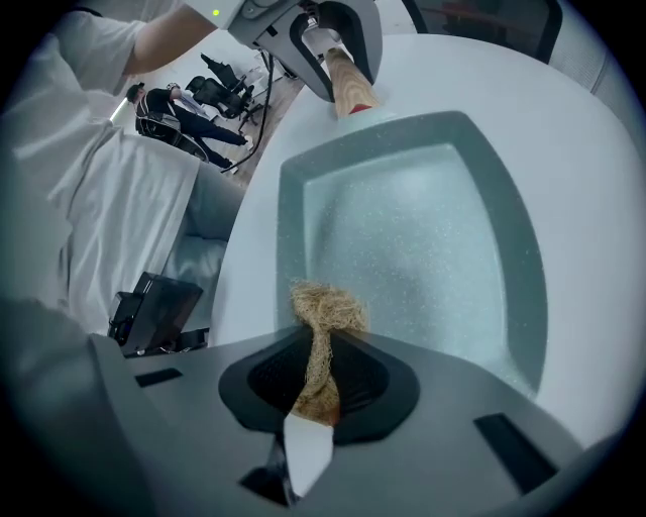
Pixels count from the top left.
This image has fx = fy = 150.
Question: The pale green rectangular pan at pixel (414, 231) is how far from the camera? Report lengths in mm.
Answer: around 100mm

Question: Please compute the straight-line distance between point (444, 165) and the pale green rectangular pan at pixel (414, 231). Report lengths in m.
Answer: around 0.066m

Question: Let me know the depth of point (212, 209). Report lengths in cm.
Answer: around 27.3cm

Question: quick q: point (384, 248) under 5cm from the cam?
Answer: no

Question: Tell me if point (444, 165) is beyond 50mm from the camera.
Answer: yes

